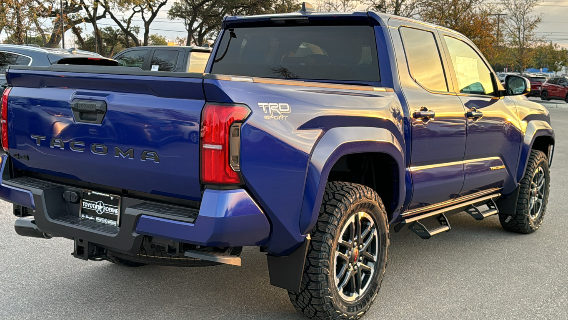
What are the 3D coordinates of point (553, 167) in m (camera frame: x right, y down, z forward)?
(4.94, 0.14, 10.77)

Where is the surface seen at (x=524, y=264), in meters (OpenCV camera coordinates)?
(2.06, 0.89, 5.03)

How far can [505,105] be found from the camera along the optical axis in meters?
5.56

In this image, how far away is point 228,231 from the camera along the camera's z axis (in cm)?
295

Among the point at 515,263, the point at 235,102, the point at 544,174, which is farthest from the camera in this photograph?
the point at 544,174

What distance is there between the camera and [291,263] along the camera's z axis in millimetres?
3409

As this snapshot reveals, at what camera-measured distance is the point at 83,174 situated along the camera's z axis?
3.42m

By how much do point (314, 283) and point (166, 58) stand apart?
928 centimetres

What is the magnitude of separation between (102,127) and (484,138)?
11.0 feet

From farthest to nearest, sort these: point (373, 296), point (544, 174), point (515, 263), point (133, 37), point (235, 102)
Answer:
point (133, 37)
point (544, 174)
point (515, 263)
point (373, 296)
point (235, 102)

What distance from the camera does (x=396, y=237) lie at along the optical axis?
5.82 meters

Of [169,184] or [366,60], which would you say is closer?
[169,184]

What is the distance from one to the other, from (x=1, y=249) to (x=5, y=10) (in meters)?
22.2

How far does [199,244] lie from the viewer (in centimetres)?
297

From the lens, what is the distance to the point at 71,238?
3.47 metres

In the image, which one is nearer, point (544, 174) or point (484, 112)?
point (484, 112)

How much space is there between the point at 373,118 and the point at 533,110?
3019 mm

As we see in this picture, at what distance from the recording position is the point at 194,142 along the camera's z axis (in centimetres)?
295

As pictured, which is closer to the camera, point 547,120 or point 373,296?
point 373,296

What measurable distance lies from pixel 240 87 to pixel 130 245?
1.05m

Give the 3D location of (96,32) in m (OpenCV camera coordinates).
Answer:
(-12.59, -8.58, 39.51)

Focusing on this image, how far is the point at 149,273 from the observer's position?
14.9ft

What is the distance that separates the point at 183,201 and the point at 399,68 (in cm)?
199
